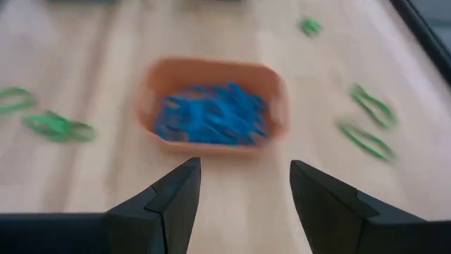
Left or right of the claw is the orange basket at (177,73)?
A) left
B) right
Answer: A
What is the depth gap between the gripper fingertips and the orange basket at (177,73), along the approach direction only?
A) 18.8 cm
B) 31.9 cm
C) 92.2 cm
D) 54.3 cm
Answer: A
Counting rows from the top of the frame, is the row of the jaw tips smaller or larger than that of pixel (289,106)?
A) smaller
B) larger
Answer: B
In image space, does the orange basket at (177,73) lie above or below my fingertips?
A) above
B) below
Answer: A
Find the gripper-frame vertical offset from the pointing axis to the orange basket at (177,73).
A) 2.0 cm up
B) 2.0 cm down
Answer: A
